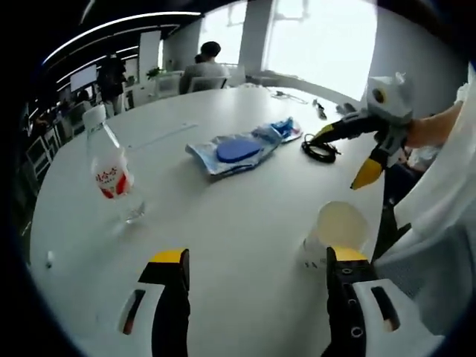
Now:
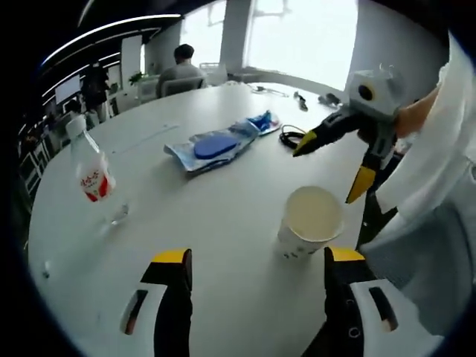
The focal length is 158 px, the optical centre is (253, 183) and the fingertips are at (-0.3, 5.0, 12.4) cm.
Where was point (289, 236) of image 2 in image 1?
[316, 248]
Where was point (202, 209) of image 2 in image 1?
[225, 215]
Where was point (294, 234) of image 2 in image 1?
[322, 246]
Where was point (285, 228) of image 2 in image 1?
[314, 239]
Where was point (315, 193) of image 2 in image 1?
[345, 209]
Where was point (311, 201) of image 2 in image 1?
[341, 217]
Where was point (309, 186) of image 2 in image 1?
[338, 201]
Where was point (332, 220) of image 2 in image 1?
[359, 235]
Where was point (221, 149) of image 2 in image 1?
[244, 154]
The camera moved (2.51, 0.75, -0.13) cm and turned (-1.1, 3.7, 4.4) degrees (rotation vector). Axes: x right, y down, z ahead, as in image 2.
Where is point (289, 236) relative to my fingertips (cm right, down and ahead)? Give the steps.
Match in image 1: (316, 248)
Lens distortion: too large to triangulate
Depth by eye ≈ 14.5 cm
Right of the camera ≈ 3.5 cm
Down from the camera ≈ 5.2 cm
Offset = (right, down, depth) − fingertips = (3.5, 5.2, 14.5) − (-0.3, 5.0, 12.4) = (3.8, 0.2, 2.1) cm
Between the fingers? no
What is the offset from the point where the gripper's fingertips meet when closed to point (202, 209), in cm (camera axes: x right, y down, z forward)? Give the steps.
Match in image 1: (225, 215)
Lens distortion: too large to triangulate
Depth by eye ≈ 23.2 cm
Right of the camera ≈ -7.9 cm
Down from the camera ≈ 4.0 cm
Offset = (right, down, depth) − fingertips = (-7.9, 4.0, 23.2) − (-0.3, 5.0, 12.4) = (-7.6, -1.0, 10.8) cm
Between the fingers? no
